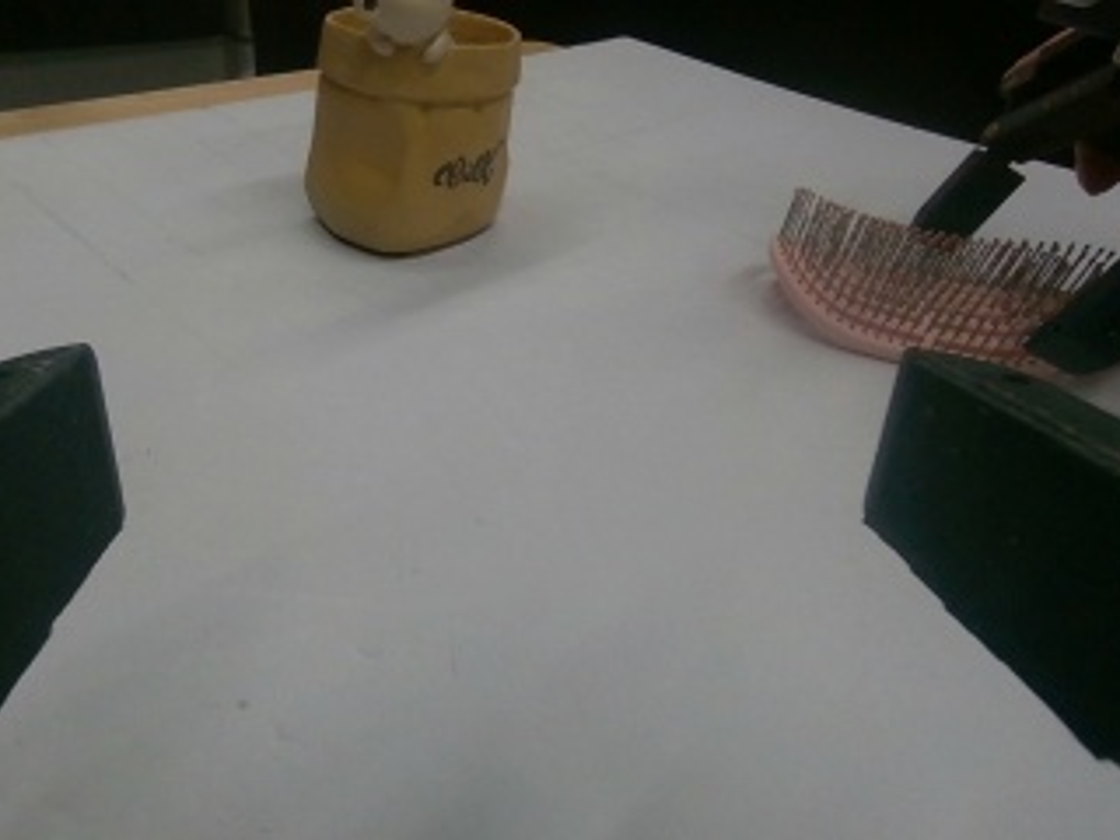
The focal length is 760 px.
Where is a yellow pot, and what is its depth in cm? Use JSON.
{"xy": [407, 166], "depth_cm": 28.2}
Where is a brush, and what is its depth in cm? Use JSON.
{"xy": [894, 288], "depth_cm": 28.6}
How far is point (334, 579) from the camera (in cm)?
17.6
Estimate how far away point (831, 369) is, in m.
0.273
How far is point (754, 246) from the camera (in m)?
0.350
